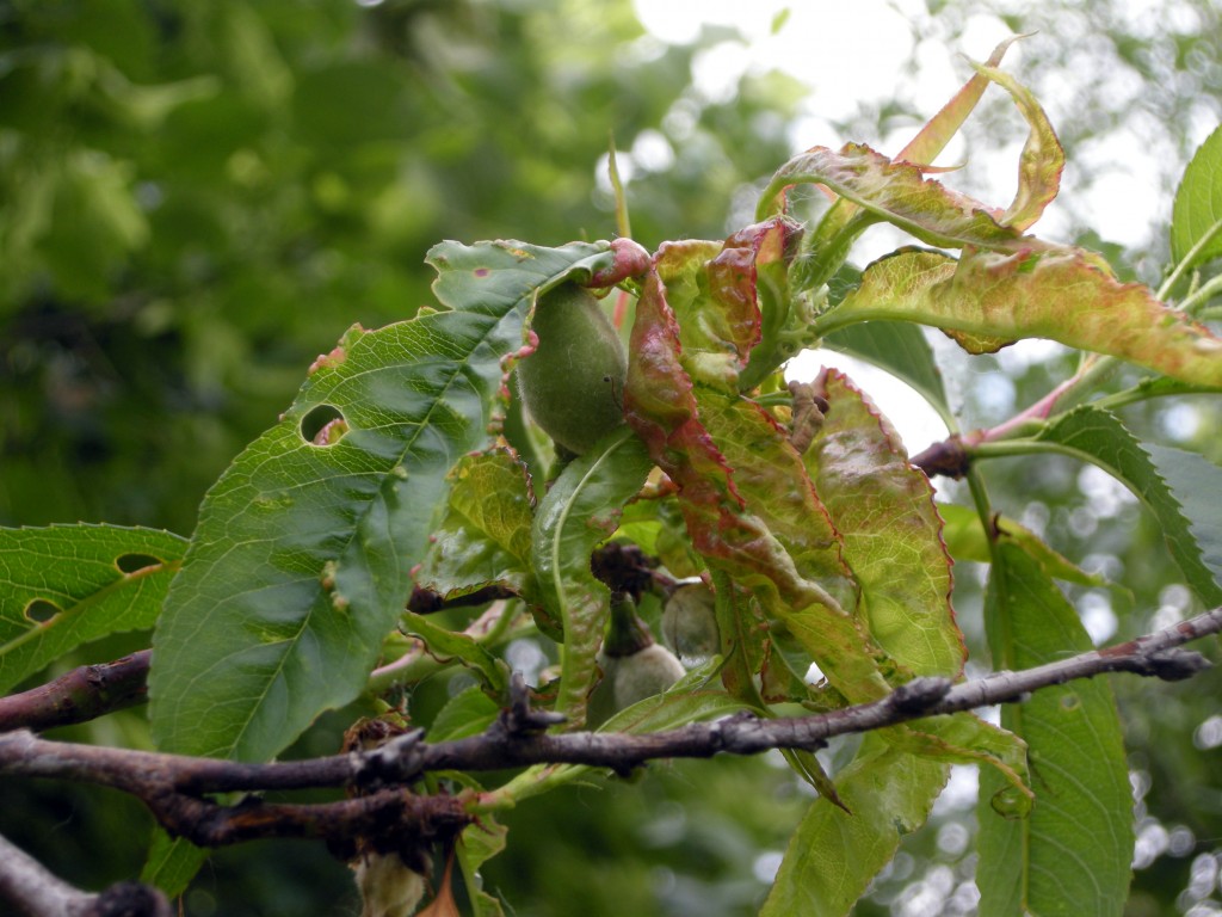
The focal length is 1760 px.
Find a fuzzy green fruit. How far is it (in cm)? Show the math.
Pixel: (573, 369)
Opposite edges: (568, 284), (579, 454)
Span in pixels = √((579 - 568)² + (454 - 284)²) = 170 px
Real span ≈ 2.7 cm
Depth = focal length × real span / span in pixels = 1760 × 2.7 / 170 = 28.0 cm
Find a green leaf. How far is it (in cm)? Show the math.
Pixel: (340, 510)
Opposite edges: (174, 749), (519, 246)
Span in pixels = √((519 - 174)² + (749 - 246)²) = 610 px
Real span ≈ 8.7 cm
Depth = focal length × real span / span in pixels = 1760 × 8.7 / 610 = 25.1 cm
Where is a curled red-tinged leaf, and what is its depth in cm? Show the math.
Pixel: (883, 523)
Opposite edges: (827, 369), (937, 672)
Span in pixels = √((937 - 827)² + (672 - 369)²) = 322 px
Real span ≈ 5.0 cm
Depth = focal length × real span / span in pixels = 1760 × 5.0 / 322 = 27.3 cm
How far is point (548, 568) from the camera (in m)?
0.265
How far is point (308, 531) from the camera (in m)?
0.253
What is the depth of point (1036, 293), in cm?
26.6
